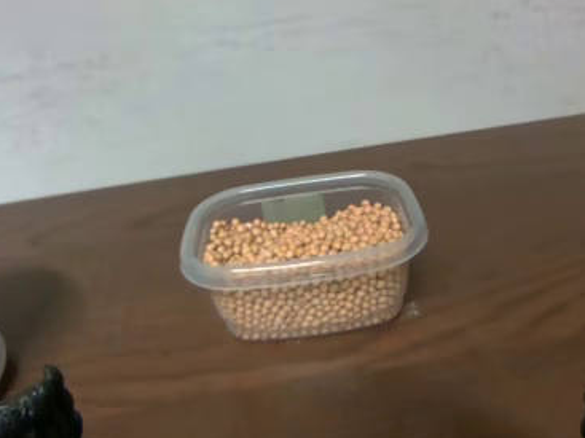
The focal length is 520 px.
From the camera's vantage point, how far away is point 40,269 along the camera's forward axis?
1.579 feet

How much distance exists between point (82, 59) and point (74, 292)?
0.25m

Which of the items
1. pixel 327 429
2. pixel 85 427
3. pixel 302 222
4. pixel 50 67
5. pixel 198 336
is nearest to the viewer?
pixel 327 429

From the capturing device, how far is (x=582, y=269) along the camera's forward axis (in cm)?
36.6

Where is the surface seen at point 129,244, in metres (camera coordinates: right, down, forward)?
(-0.153, 0.024, 0.498)

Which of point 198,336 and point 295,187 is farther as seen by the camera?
point 295,187

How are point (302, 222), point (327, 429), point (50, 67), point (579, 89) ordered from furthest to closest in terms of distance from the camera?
point (579, 89), point (50, 67), point (302, 222), point (327, 429)

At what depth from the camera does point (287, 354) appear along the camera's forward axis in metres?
0.34

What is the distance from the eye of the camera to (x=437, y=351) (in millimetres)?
322

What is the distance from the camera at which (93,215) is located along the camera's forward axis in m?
0.56

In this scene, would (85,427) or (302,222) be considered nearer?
(85,427)

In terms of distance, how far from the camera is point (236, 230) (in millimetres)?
385

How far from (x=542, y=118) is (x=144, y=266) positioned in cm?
48.6

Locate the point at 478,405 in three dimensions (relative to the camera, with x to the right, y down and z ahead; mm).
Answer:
(105, 105, 281)

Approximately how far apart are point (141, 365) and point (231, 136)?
1.038ft

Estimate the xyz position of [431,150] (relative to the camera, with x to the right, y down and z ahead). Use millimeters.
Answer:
(159, -78, 584)

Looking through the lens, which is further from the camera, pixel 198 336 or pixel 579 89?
pixel 579 89

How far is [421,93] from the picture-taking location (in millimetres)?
589

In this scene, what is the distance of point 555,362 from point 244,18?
431 mm

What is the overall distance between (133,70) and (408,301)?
0.38 m

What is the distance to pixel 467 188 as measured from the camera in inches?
19.47

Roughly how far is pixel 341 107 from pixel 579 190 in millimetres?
265

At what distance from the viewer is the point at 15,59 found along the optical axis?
0.55 meters
